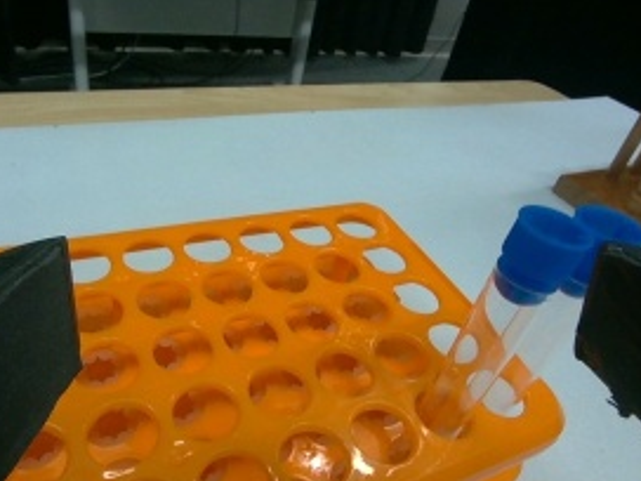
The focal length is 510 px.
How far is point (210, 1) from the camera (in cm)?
164.5
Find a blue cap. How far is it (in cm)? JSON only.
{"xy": [547, 244], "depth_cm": 10.8}
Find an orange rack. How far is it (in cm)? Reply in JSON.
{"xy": [234, 416], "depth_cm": 14.4}
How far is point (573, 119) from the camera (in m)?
0.519
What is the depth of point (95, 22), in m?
1.557
